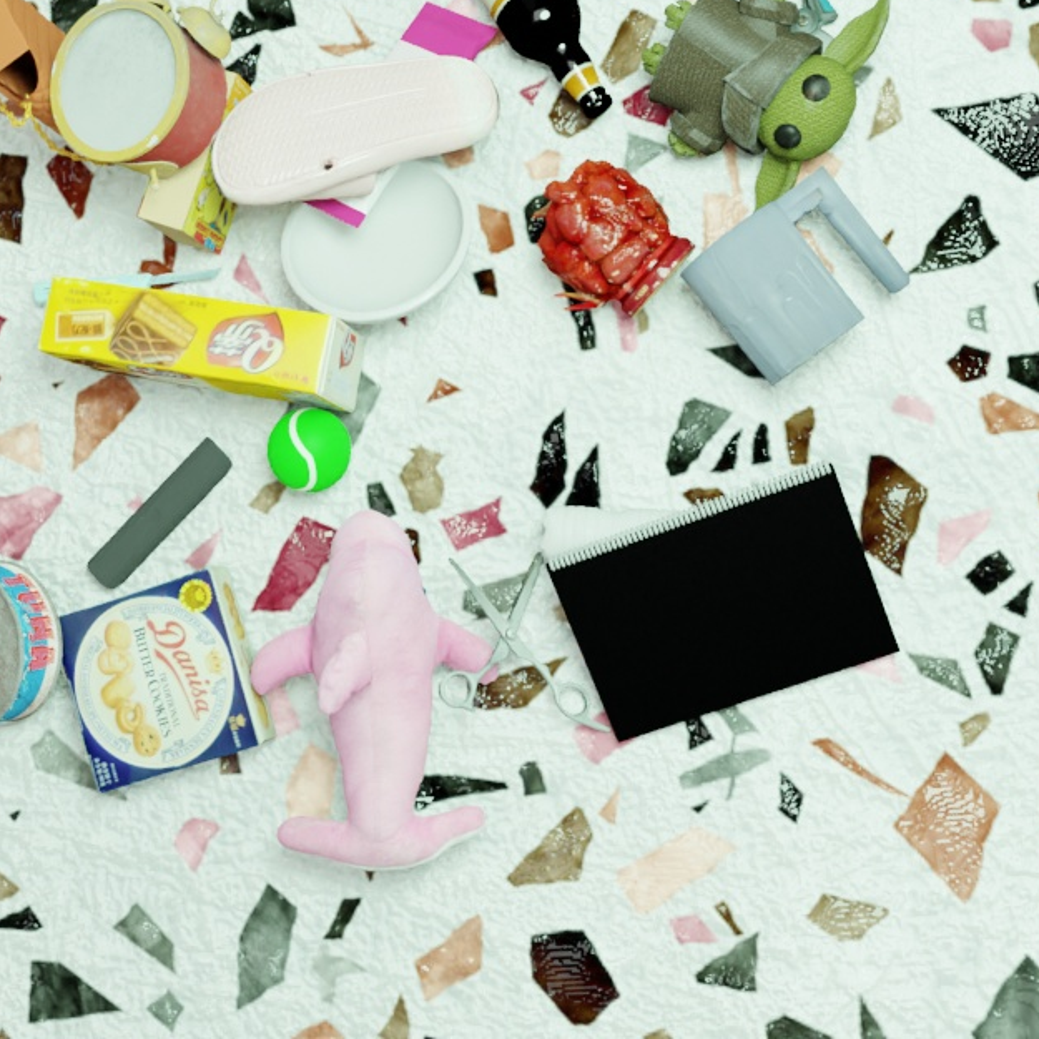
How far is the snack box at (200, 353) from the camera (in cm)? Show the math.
Edges: (44, 312), (361, 369)
True span ≈ 24.9 cm
Span in pixels = √((361 - 44)² + (369 - 312)²) = 322 px
Focal length ≈ 1530 px
Distance = focal length · true span / span in pixels = 1530 · 24.9 / 322 = 118.3 cm
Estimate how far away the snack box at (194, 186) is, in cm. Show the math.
Edges: (240, 77), (175, 241)
True span ≈ 13.9 cm
Span in pixels = √((240 - 175)² + (241 - 77)²) = 176 px
Distance = focal length · true span / span in pixels = 1530 · 13.9 / 176 = 120.8 cm
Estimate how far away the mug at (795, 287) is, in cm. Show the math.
Edges: (724, 331), (865, 220)
True span ≈ 12.7 cm
Span in pixels = √((865 - 724)² + (331 - 220)²) = 179 px
Distance = focal length · true span / span in pixels = 1530 · 12.7 / 179 = 108.6 cm
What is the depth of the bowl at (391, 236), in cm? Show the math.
Edges: (289, 287), (468, 214)
True span ≈ 14.8 cm
Span in pixels = √((468 - 289)² + (287 - 214)²) = 193 px
Distance = focal length · true span / span in pixels = 1530 · 14.8 / 193 = 117.3 cm
